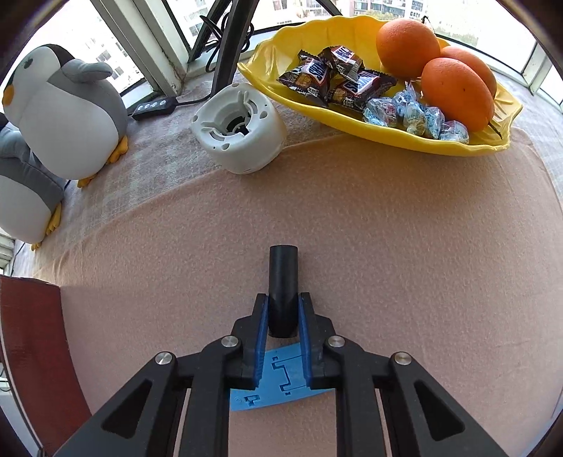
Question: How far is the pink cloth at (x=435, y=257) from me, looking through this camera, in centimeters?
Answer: About 12 cm

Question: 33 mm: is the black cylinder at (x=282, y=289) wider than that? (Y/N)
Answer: N

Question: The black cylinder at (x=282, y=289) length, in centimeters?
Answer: About 5 cm

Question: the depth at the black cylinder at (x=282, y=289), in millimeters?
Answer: About 118 mm

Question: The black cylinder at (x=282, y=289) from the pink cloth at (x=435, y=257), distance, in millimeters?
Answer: About 105 mm

